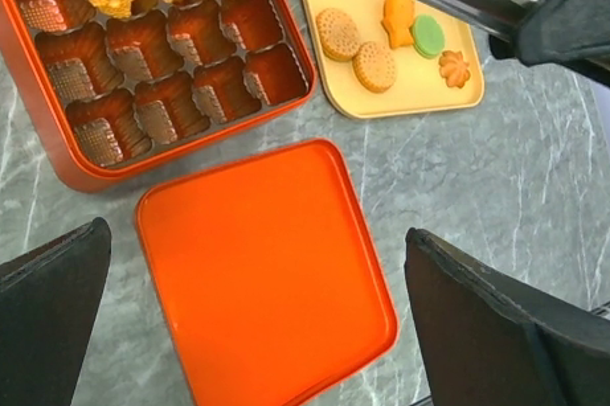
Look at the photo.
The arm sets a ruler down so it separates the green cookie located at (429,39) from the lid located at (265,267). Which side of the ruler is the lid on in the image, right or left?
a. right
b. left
b
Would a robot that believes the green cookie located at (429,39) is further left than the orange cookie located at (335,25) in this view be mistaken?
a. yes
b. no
a
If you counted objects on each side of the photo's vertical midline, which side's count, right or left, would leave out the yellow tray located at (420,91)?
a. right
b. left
b
